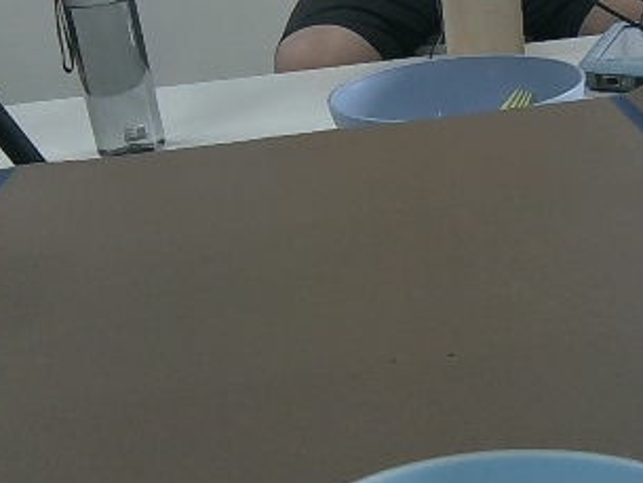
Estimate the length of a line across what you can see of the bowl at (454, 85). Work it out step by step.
Actual span ~ 19.7 cm
Edges: (329, 100), (580, 70)
Apparent span = sqrt((580 - 329)**2 + (100 - 70)**2) = 253 px
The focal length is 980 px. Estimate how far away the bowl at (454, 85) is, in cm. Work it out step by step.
Depth = focal length * actual span / apparent span = 980 * 19.7 / 253 = 76.3 cm
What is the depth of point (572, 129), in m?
0.598
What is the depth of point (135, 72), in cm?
96.3
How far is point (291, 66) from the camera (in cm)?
133.6
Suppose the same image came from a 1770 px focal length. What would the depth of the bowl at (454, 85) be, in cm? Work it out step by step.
Depth = focal length * actual span / apparent span = 1770 * 19.7 / 253 = 137.8 cm
